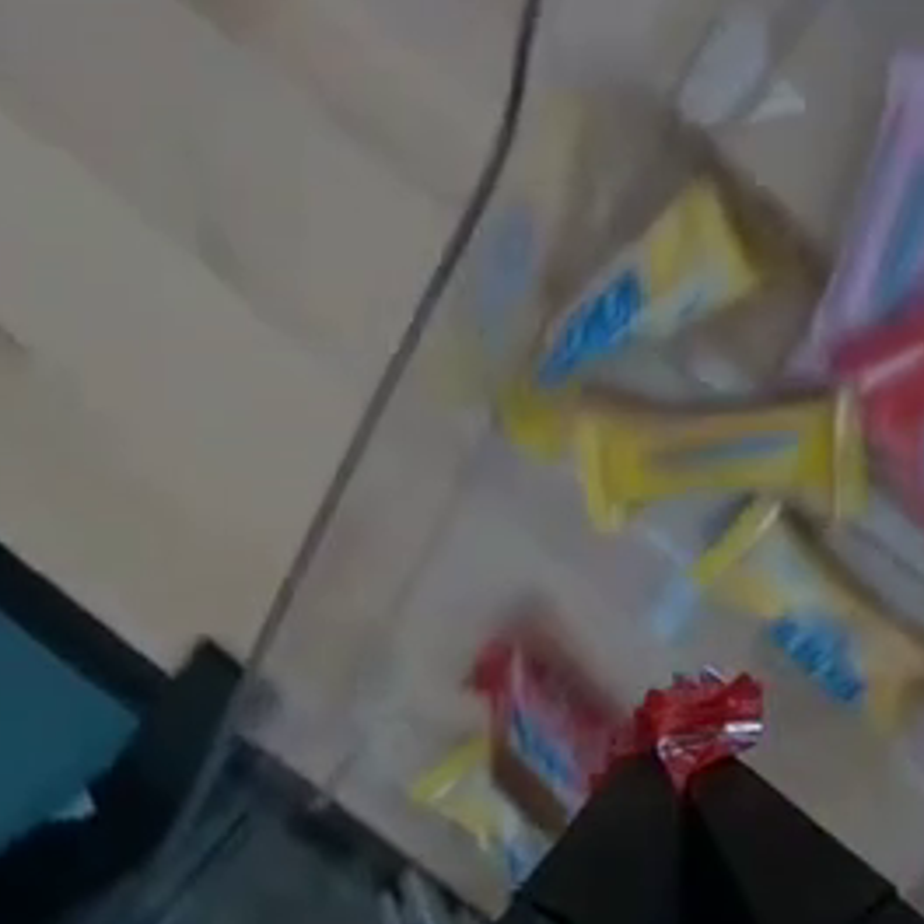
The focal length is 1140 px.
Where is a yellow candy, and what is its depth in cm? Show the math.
Pixel: (768, 572)
Edge pixels: (727, 534), (917, 704)
Apparent size = sqrt((917 - 727)**2 + (704 - 534)**2) = 255 px
Physical size ~ 6.0 cm
Depth = focal length * physical size / apparent size = 1140 * 6.0 / 255 = 26.8 cm
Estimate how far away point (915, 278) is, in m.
0.21
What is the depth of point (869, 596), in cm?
25.4
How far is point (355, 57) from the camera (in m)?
0.23
